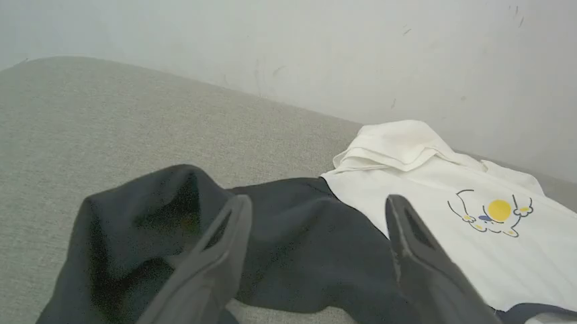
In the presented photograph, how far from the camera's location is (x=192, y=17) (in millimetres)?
584

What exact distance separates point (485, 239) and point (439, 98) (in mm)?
384

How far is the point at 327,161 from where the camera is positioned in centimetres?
35.9

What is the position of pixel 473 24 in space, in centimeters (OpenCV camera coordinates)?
(31.3, -23.5, 52.0)

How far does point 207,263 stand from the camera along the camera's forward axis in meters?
0.079

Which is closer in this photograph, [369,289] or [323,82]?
[369,289]

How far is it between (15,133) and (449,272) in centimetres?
37.4

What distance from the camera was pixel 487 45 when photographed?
0.535m

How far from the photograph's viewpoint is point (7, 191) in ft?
0.847

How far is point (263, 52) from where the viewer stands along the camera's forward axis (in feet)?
1.972

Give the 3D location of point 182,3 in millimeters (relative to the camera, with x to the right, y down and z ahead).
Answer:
(-177, -267, 573)

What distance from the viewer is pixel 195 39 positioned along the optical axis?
23.83 inches

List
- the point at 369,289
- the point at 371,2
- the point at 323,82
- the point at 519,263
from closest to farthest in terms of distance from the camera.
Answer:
the point at 369,289 < the point at 519,263 < the point at 371,2 < the point at 323,82

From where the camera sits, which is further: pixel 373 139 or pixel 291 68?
pixel 291 68

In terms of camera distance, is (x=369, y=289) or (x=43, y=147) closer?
(x=369, y=289)

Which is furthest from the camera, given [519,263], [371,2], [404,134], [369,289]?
[371,2]

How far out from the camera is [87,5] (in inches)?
23.46

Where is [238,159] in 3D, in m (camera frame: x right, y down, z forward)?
(-0.048, -0.002, 0.331)

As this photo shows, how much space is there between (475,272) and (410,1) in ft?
1.457

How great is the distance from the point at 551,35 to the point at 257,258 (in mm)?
621

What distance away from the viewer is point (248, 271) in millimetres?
227

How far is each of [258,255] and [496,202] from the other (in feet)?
0.854

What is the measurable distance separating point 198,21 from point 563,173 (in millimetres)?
809
